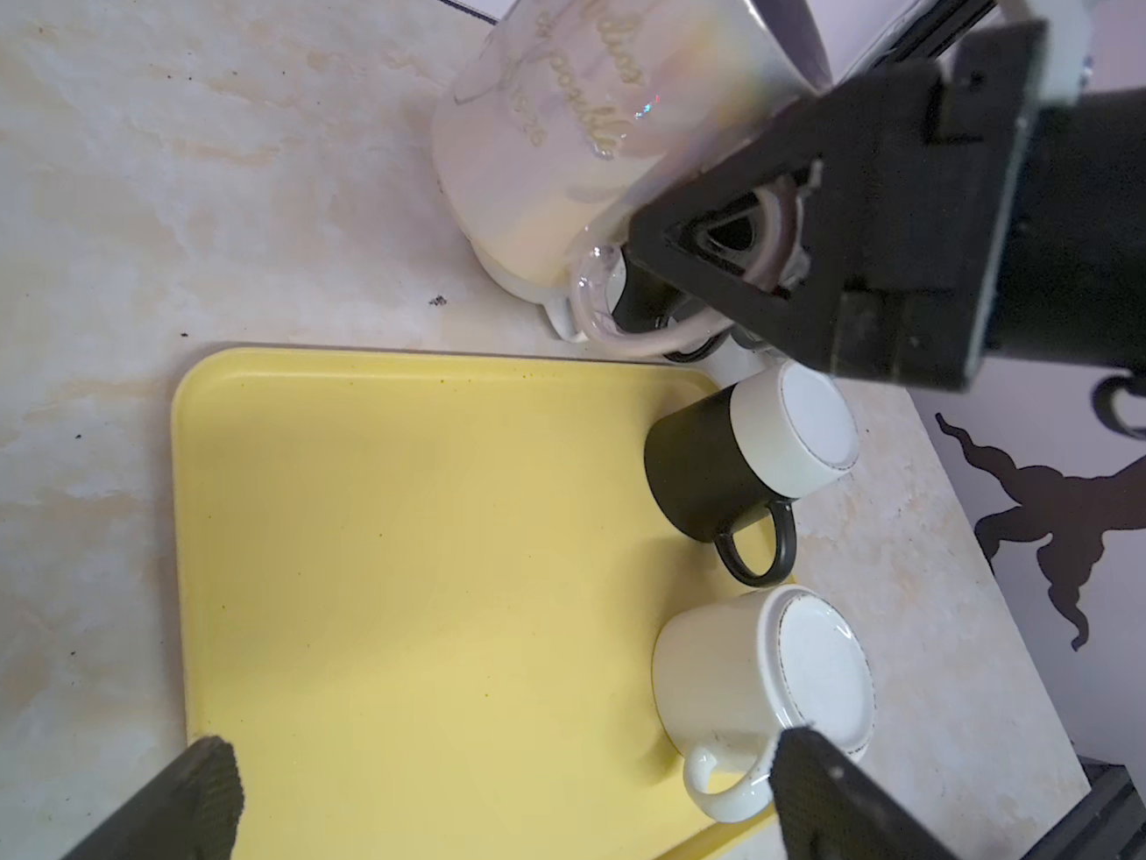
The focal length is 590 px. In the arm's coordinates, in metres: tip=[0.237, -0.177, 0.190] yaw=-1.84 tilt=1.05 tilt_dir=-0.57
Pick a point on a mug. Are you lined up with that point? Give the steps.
Mug: pixel (562, 119)
Spot straight below the gripper: (288, 789)
Gap right in the image ≈ 0.024 m
Gap up in the image ≈ 0.177 m
Image right, in the arm's axes = (cos(yaw), sin(yaw)) = (cos(-1.84), sin(-1.84)) = (-0.266, -0.964)
Image up, in the arm's axes = (-sin(yaw), cos(yaw)) = (0.964, -0.266)
Move = gap right × image right + gap up × image up = 0.024 × (-0.266, -0.964) + 0.177 × (0.964, -0.266) = (0.164, -0.070) m
New position = tip + move = (0.237, -0.177) + (0.164, -0.070) = (0.401, -0.247) m
Length of the move = √(0.164² + (-0.070)²) = 0.178 m
Lined up (within 0.02 m)? 0.178 ≥ 0.02, so no
